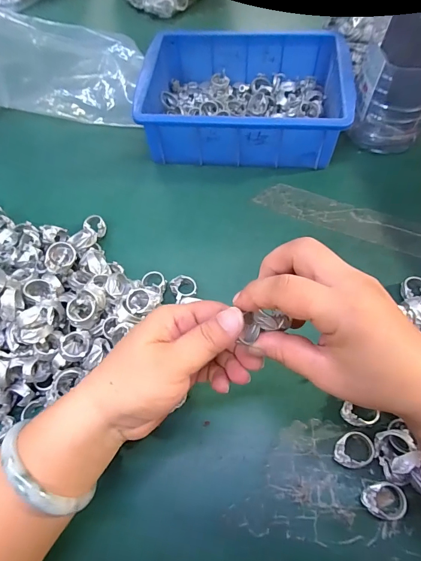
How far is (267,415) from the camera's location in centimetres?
29.8

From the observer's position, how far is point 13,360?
295 millimetres

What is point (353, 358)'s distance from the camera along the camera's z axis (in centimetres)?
18.3

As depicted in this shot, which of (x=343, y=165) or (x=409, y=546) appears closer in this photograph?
(x=409, y=546)

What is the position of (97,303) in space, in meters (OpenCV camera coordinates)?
(-0.100, 0.020, 0.308)

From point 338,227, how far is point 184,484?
29.5cm

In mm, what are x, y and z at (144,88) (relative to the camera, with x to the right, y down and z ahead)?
(-77, -224, 409)

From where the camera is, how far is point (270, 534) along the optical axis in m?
0.258

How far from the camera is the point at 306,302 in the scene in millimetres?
184

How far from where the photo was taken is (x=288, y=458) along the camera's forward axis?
11.10 inches

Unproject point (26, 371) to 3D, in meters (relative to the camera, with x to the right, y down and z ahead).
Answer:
(-0.151, 0.075, 0.286)

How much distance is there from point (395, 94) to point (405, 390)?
36.4 cm

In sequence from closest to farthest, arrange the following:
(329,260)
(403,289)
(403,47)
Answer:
(329,260) → (403,289) → (403,47)

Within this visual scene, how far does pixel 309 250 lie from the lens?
0.678 ft

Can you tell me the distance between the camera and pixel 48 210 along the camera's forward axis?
0.428 metres

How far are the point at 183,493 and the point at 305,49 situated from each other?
525 millimetres

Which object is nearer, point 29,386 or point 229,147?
point 29,386

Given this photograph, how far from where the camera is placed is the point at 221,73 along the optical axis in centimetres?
48.9

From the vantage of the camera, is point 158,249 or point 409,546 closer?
point 409,546

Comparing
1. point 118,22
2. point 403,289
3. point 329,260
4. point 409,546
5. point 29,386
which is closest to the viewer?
point 329,260

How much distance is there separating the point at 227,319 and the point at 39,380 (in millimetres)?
193

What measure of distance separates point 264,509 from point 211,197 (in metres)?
0.316

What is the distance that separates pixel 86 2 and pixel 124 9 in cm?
9.6
